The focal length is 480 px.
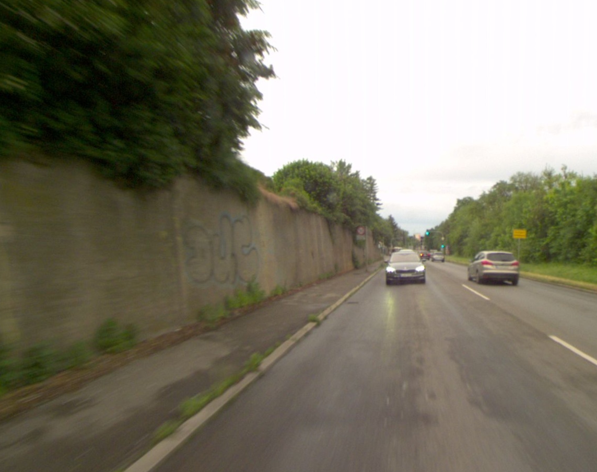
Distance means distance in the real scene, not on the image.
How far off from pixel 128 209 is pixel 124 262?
2.84 feet

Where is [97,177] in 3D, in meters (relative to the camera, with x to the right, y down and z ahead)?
(-2.62, -0.78, 7.31)

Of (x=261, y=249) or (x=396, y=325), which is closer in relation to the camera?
(x=396, y=325)

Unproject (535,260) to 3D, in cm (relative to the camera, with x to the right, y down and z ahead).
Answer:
(1783, 182, 3279)

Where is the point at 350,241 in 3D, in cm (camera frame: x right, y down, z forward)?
(425, 46, 3627)

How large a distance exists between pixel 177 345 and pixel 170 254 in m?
1.70

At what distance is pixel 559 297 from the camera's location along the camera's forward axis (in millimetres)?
14861

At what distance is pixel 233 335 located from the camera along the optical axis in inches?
367

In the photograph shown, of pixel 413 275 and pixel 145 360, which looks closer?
pixel 145 360

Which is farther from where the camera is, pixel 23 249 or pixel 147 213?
pixel 147 213

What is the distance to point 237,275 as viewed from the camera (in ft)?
40.4

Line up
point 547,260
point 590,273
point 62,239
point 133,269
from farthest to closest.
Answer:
point 547,260
point 590,273
point 133,269
point 62,239

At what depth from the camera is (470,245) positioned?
72363 mm

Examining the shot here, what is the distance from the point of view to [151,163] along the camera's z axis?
8.58 meters

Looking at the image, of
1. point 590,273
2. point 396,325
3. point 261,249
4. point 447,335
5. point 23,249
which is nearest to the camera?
point 23,249

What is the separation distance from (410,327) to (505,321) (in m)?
2.09

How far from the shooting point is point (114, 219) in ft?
25.4

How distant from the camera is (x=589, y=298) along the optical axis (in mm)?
14083

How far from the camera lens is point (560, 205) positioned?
28.8 m

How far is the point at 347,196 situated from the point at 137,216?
2491 centimetres

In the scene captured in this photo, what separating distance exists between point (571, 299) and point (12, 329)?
567 inches

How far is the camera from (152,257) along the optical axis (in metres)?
8.61

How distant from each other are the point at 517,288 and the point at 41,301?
1717 centimetres
